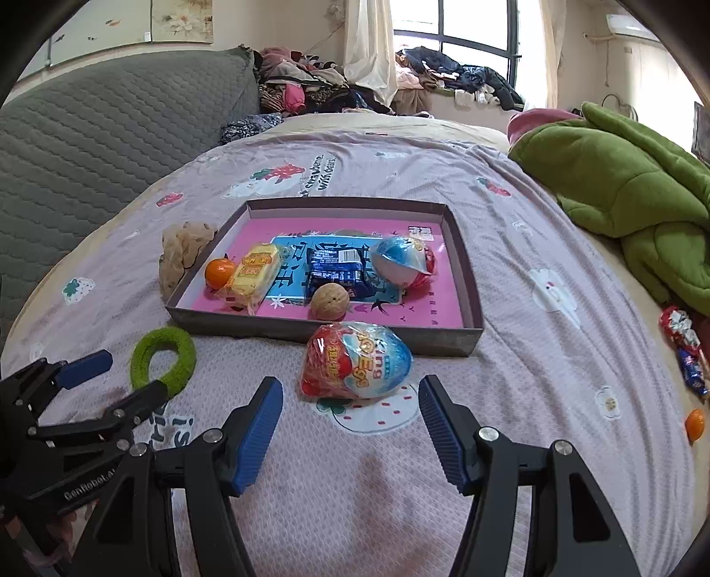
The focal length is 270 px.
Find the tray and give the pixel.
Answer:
(310, 331)

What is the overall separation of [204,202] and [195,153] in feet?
2.296

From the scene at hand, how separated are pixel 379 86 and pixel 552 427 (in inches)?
94.81

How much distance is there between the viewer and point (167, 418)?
176 millimetres

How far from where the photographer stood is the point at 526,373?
0.196 metres

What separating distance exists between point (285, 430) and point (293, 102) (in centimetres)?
180.2

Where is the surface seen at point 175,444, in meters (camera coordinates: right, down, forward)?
(-0.138, 0.105, 0.162)

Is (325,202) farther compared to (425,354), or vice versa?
(325,202)

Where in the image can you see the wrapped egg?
[356,361]

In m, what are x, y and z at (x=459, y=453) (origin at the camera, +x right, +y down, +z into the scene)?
(0.032, 0.043, 0.069)

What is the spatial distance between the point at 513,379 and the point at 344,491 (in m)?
0.158

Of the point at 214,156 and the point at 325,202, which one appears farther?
the point at 214,156

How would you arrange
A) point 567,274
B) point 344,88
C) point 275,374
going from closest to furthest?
point 275,374
point 567,274
point 344,88

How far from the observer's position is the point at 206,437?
2.80 inches

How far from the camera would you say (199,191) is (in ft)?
1.602

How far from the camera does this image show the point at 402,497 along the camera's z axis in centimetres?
13.9

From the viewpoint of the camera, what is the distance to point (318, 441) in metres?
0.167

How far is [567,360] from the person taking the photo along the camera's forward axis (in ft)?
0.647

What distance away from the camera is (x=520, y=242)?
1.089 ft
